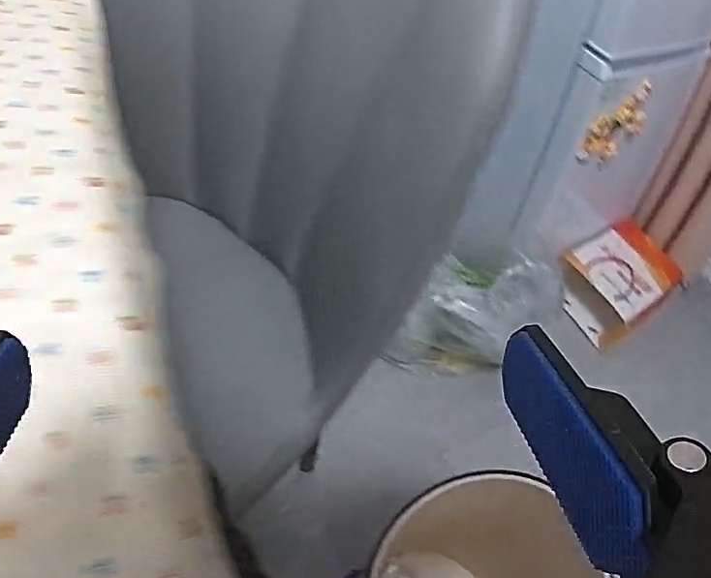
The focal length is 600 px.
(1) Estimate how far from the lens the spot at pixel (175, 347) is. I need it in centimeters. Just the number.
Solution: 55.0
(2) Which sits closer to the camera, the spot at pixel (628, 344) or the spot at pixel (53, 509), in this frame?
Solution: spot at pixel (53, 509)
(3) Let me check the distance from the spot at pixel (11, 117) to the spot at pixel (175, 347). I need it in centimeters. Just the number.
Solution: 30.6
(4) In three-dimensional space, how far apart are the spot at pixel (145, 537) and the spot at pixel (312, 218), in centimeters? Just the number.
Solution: 42.8
